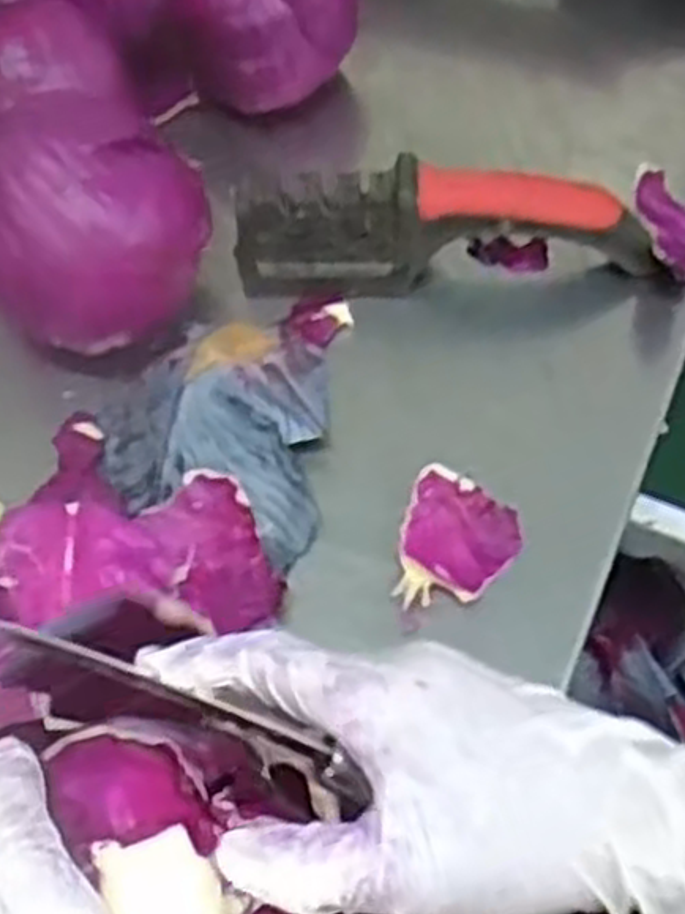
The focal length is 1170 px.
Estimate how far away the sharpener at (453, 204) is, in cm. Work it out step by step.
Edges: (233, 250), (640, 223)
Physical size ≈ 20.2 cm
Apparent size = √((640 − 233)² + (250 − 223)²) = 408 px
Distance from the camera = focal length × physical size / apparent size = 1170 × 20.2 / 408 = 57.9 cm
